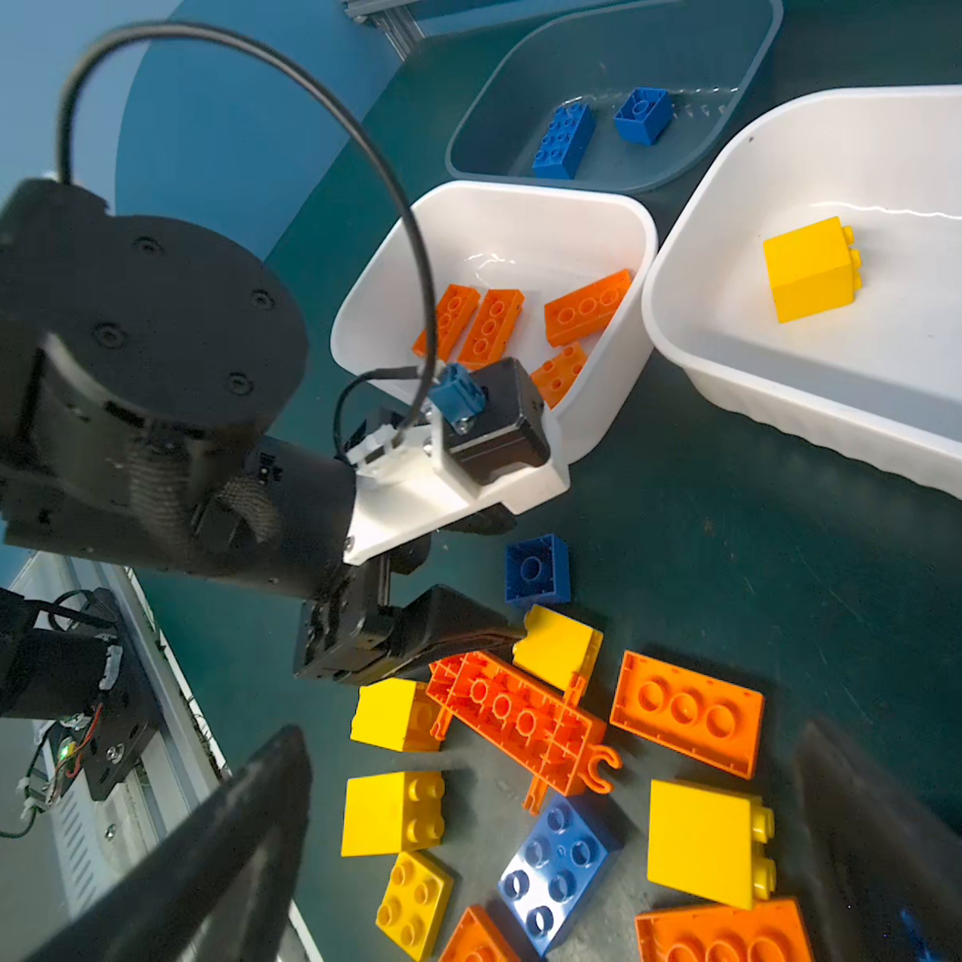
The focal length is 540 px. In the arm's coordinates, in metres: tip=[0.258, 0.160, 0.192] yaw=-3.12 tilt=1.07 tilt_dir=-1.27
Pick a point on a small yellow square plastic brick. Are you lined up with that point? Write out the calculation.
Small yellow square plastic brick: at (710, 830)
Going straight down, the gripper lands at: (719, 769)
Gap right in the image: about -0.003 m
Gap up in the image: about -0.019 m
Image right, in the arm's axes = (cos(yaw), sin(yaw)) = (cos(-3.12), sin(-3.12)) = (-1.000, -0.022)
Image up, in the arm's axes = (-sin(yaw), cos(yaw)) = (0.022, -1.000)
Move = gap right * image right + gap up * image up = -0.003 * (-1.000, -0.022) + (-0.019) * (0.022, -1.000) = (0.003, 0.019) m
New position = tip + move = (0.258, 0.160) + (0.003, 0.019) = (0.261, 0.179) m
Length of the move = sqrt(0.003^2 + 0.019^2) = 0.019 m
Lined up (within 0.02 m)? 0.019 < 0.02, so yes
